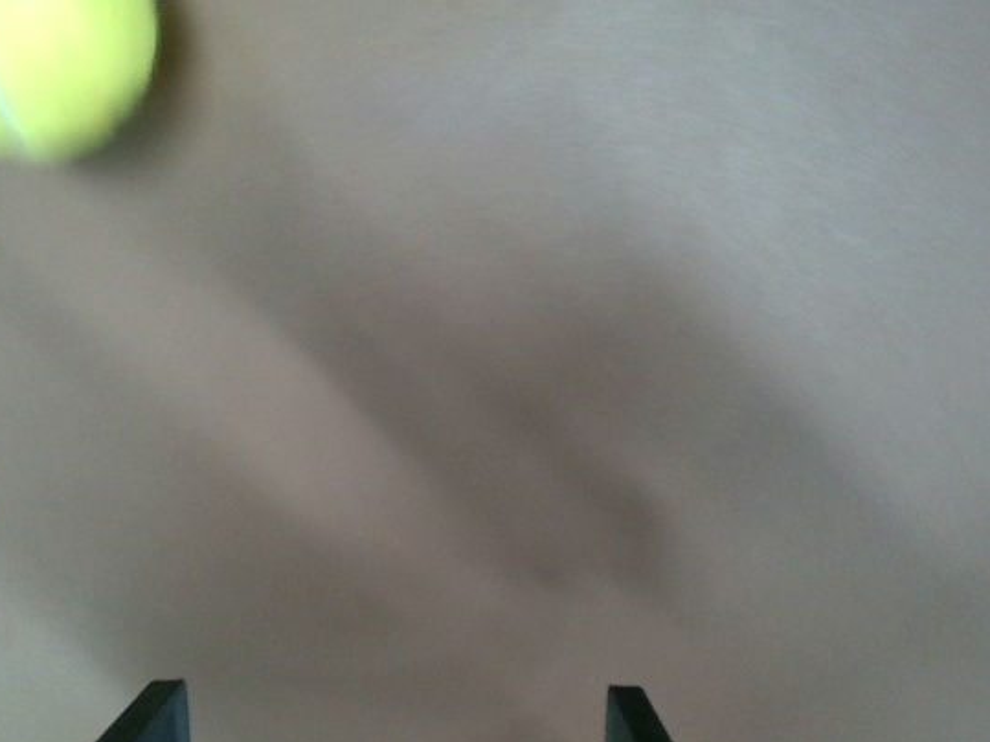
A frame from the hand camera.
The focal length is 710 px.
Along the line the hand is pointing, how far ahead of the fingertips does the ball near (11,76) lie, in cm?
1.8 cm
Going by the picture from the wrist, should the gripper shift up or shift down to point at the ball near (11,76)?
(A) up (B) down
(A)
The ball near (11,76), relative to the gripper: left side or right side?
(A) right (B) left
(B)
